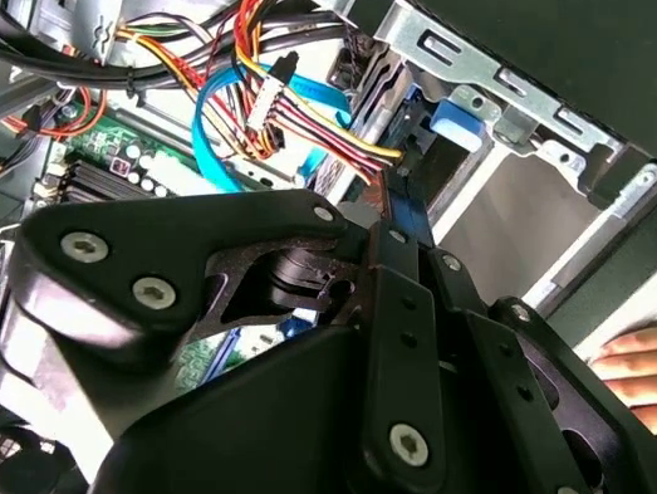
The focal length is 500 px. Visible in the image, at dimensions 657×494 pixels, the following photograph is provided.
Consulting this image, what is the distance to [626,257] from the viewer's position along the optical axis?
0.520ft

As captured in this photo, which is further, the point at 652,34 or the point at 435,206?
the point at 435,206

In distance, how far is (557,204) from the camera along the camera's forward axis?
21.4cm

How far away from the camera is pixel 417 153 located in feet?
0.51

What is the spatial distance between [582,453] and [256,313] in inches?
2.87

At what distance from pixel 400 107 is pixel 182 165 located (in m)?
0.19

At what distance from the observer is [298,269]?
4.43 inches

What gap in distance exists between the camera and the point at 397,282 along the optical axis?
99 mm

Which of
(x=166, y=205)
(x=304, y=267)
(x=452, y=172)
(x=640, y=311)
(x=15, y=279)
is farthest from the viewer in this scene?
(x=640, y=311)

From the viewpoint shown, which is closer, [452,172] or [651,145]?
[651,145]

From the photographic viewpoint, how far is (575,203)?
0.651ft

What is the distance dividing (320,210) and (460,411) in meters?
0.06

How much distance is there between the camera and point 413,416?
7.0cm

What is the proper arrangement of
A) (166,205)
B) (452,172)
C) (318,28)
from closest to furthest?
(166,205), (452,172), (318,28)

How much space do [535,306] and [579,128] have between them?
0.07 m

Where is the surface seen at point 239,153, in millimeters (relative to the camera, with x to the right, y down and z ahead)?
(-55, -58, 313)

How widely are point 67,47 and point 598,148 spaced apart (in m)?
0.24

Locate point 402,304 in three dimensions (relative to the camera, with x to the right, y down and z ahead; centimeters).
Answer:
(1.4, 1.1, 9.3)

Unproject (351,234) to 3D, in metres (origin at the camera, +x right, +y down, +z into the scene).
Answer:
(0.006, -0.003, 0.124)

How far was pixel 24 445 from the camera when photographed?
0.35 meters

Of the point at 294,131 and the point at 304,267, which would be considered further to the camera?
the point at 294,131

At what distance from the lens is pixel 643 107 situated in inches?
5.23

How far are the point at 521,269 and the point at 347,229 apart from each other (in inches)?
5.16
